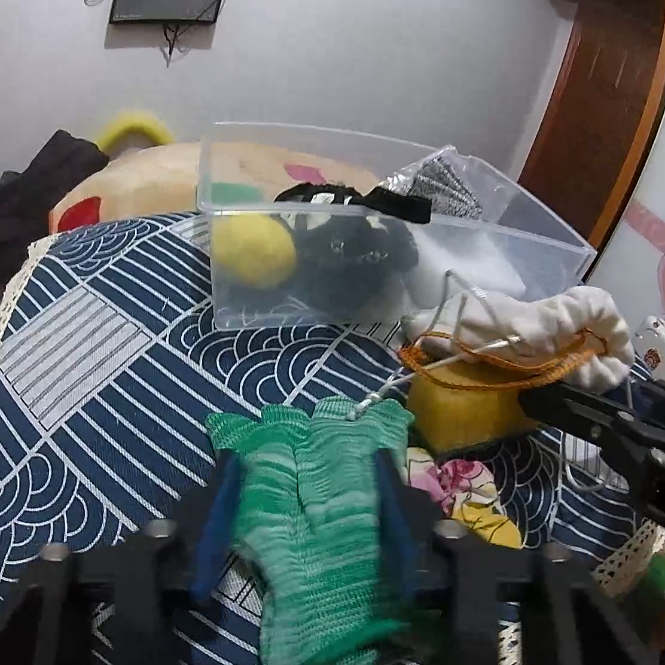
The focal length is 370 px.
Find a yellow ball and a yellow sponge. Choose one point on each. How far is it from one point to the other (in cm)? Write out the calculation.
Yellow ball: pixel (252, 249), depth: about 15.0 cm
Yellow sponge: pixel (467, 411), depth: about 13.4 cm
Offset across the image: about 10.9 cm
Depth offset = 15.0 - 13.4 = 1.6 cm
Total distance = sqrt(offset across the image^2 + depth offset^2) = sqrt(10.9^2 + 1.6^2) = 11.0 cm
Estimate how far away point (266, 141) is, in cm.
24.4
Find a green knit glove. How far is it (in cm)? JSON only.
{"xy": [324, 518], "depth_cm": 10.4}
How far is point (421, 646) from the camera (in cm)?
7.7
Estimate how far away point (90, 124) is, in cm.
101.1
